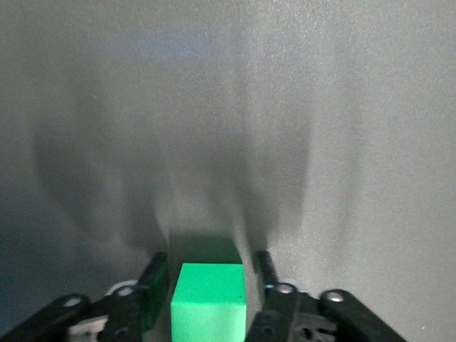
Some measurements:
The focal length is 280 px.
Estimate the distance from the camera to the green cube. 11.9cm
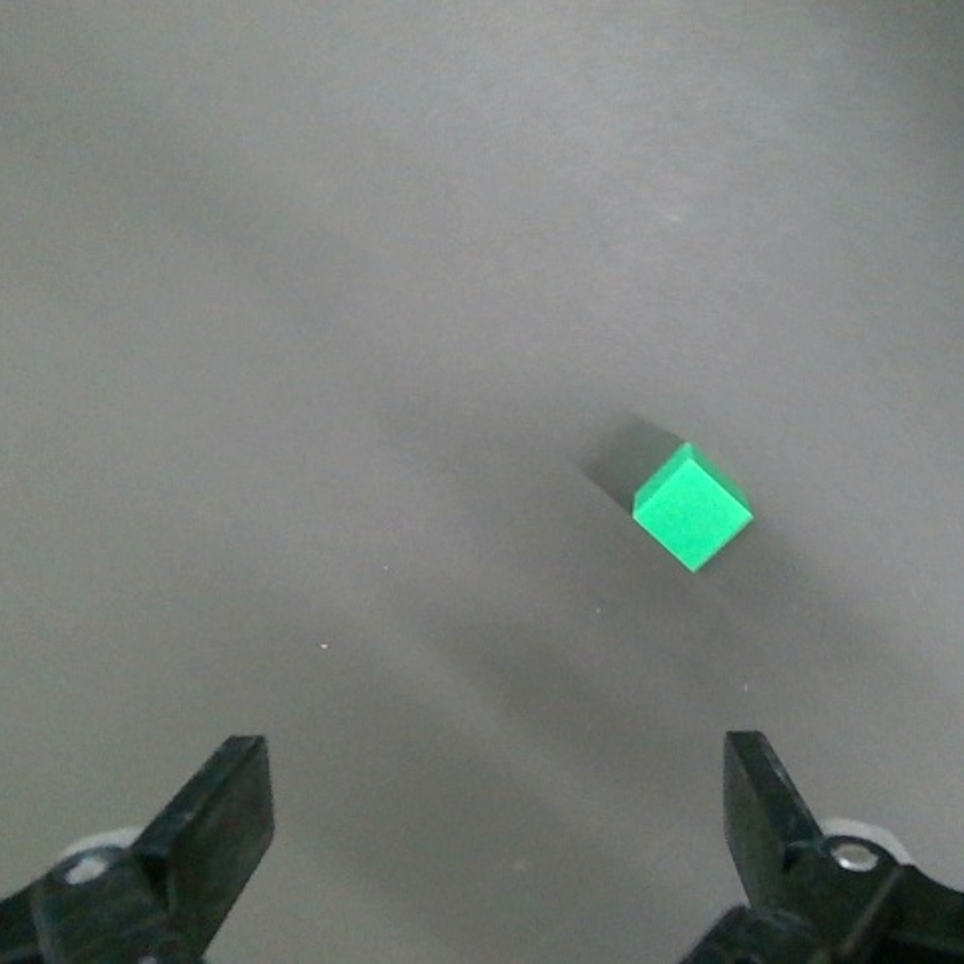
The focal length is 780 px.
Estimate the distance from the camera to the green cube. 32.1cm
